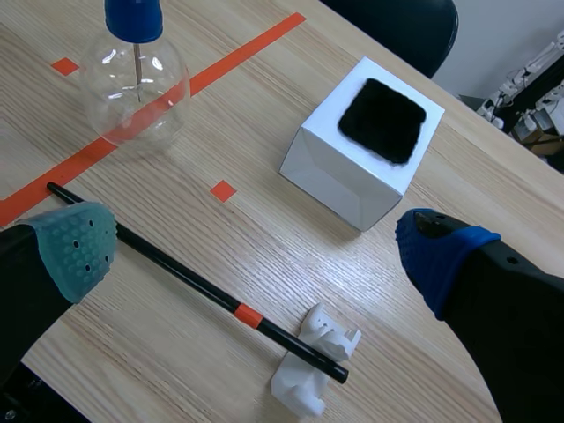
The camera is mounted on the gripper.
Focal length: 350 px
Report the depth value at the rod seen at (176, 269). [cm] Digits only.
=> 27.9
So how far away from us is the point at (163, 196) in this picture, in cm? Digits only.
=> 32.8
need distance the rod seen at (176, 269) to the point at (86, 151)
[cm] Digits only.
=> 15.2
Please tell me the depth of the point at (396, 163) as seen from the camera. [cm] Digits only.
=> 32.1
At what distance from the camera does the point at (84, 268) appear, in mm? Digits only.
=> 97
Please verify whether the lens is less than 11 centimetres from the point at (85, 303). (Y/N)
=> N
